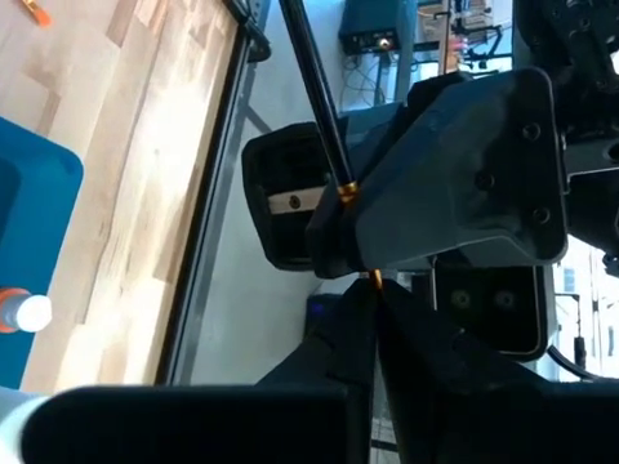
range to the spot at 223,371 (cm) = 216
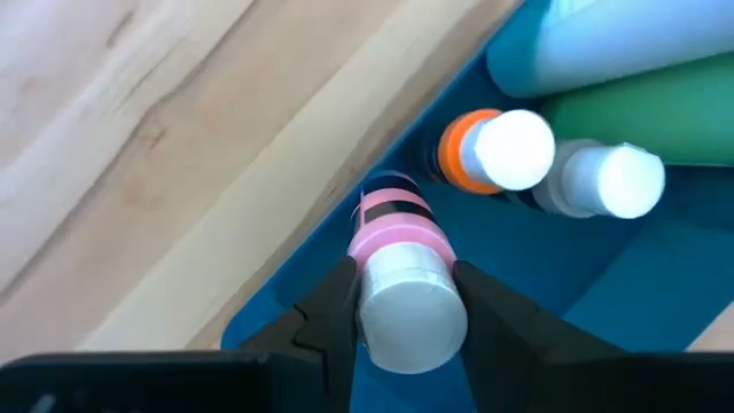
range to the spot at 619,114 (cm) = 16
